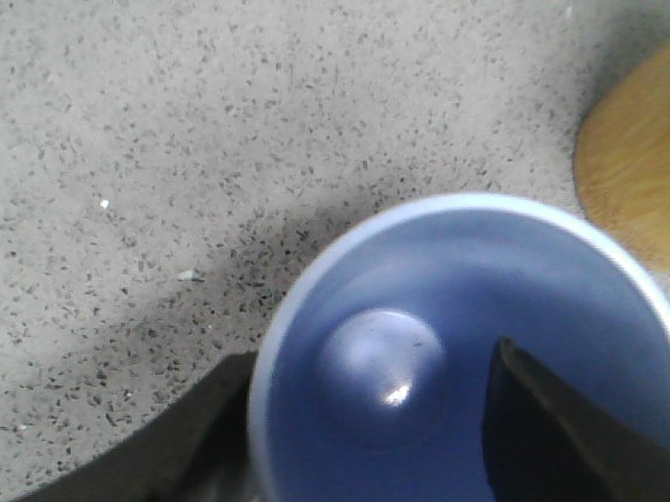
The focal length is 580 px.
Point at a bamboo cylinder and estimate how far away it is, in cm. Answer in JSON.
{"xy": [663, 147], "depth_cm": 17.2}
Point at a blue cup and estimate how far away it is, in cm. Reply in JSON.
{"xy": [367, 400], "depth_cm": 17.7}
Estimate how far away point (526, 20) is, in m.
0.233
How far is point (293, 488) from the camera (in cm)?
10.8
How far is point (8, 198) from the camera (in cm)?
19.2
